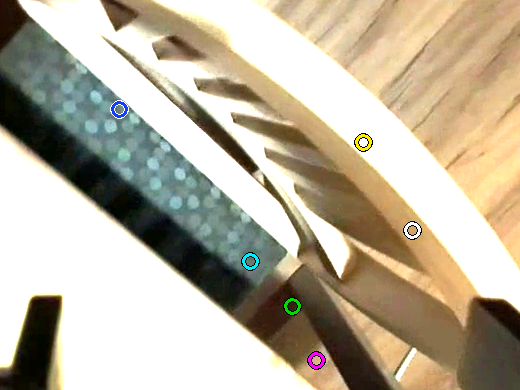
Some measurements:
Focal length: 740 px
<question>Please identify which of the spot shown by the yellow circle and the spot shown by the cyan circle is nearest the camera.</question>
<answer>The spot shown by the yellow circle</answer>
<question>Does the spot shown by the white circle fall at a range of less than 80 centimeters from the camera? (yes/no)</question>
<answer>Yes</answer>
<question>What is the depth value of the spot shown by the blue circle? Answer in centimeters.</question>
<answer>78.3 centimeters</answer>
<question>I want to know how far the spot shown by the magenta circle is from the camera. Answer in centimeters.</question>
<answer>142.9 centimeters</answer>
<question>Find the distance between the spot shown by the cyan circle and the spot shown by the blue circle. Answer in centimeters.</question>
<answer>22.7 centimeters</answer>
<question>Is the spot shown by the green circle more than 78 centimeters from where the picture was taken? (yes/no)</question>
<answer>Yes</answer>
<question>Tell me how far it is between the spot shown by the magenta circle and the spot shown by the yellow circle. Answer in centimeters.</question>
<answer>109.8 centimeters</answer>
